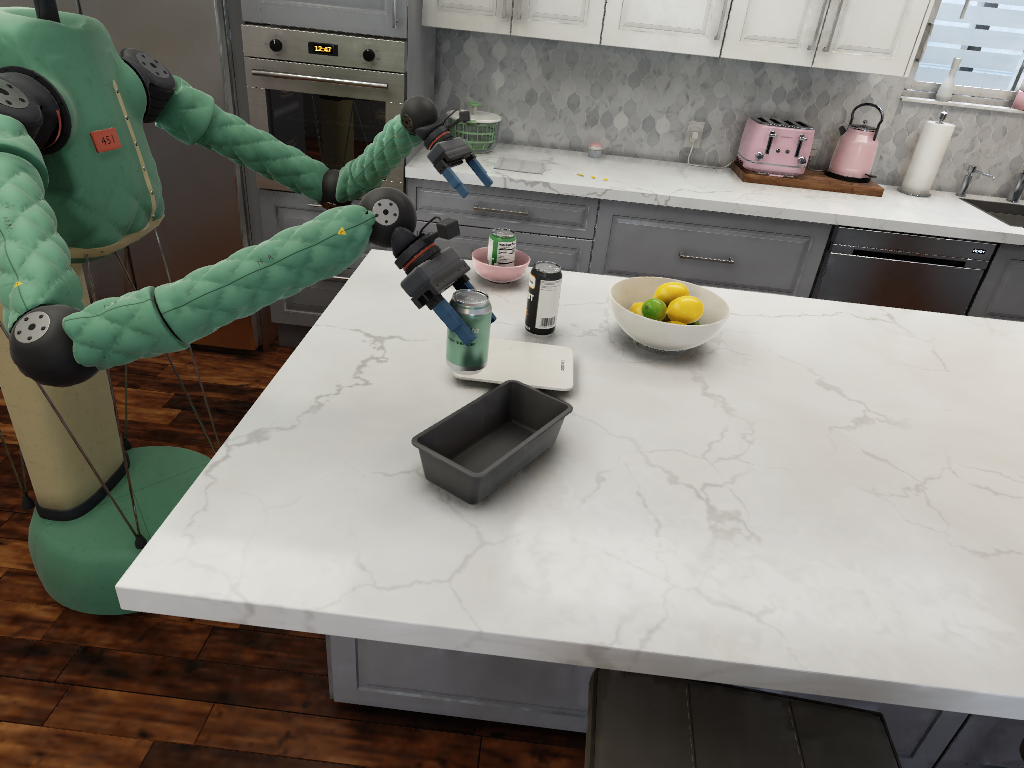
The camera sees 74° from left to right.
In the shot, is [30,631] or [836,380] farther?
[30,631]

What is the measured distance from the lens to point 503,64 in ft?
9.98

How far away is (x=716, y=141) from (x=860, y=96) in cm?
62.4

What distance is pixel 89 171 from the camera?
137.7cm

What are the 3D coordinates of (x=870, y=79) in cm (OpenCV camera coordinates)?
(155.2, -131.9, 296.4)

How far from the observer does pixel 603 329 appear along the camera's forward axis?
150.1cm

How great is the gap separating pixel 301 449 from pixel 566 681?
899 millimetres

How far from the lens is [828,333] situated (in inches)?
62.76

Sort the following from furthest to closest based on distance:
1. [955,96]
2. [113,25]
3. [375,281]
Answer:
[955,96] → [113,25] → [375,281]

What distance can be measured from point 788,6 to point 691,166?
76.0 cm

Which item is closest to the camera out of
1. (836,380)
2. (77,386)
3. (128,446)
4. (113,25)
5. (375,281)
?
(836,380)

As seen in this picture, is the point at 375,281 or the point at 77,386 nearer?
the point at 375,281

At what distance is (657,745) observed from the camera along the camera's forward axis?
0.94m

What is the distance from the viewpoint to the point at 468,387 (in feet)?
4.06

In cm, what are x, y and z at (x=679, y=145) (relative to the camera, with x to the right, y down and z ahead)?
(77.2, -110.0, 315.6)

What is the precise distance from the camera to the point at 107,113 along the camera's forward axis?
4.622 feet

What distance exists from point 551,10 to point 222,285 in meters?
2.14

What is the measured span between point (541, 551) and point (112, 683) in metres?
1.38

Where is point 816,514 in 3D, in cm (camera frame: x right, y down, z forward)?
(45.1, 19.3, 101.3)

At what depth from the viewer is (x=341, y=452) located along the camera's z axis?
103.8 cm

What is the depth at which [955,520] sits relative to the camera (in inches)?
40.57

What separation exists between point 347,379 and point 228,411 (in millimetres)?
1708
